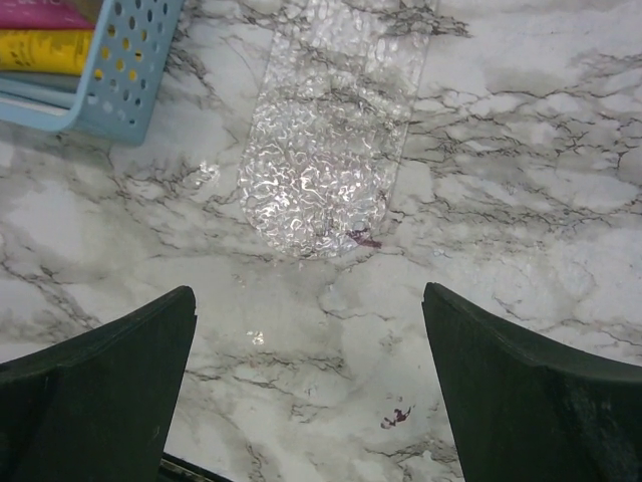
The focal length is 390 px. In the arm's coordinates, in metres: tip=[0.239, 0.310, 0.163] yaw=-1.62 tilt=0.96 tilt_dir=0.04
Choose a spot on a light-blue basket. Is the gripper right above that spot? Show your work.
Light-blue basket: pixel (112, 107)
Where the gripper would land: (343, 286)
Error right in the image ≈ -0.150 m
Error up in the image ≈ 0.125 m
Image right, in the arm's axes = (cos(yaw), sin(yaw)) = (cos(-1.62), sin(-1.62)) = (-0.049, -0.999)
Image up, in the arm's axes = (-sin(yaw), cos(yaw)) = (0.999, -0.049)
Move = error right × image right + error up × image up = -0.150 × (-0.049, -0.999) + 0.125 × (0.999, -0.049) = (0.132, 0.144) m
Target = tip + move = (0.239, 0.310) + (0.132, 0.144) = (0.371, 0.454) m
Length of the move = √(0.132² + 0.144²) = 0.195 m
Lined up (within 0.02 m)? 0.195 ≥ 0.02, so no
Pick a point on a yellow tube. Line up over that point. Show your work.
Yellow tube: pixel (27, 50)
Where the gripper would land: (343, 286)
Error right in the image ≈ -0.239 m
Error up in the image ≈ 0.186 m
Image right, in the arm's axes = (cos(yaw), sin(yaw)) = (cos(-1.62), sin(-1.62)) = (-0.049, -0.999)
Image up, in the arm's axes = (-sin(yaw), cos(yaw)) = (0.999, -0.049)
Move = error right × image right + error up × image up = -0.239 × (-0.049, -0.999) + 0.186 × (0.999, -0.049) = (0.198, 0.230) m
Target = tip + move = (0.239, 0.310) + (0.198, 0.230) = (0.437, 0.540) m
Length of the move = √(0.198² + 0.230²) = 0.303 m
Already lined up (within 0.02 m)? 0.303 ≥ 0.02, so no
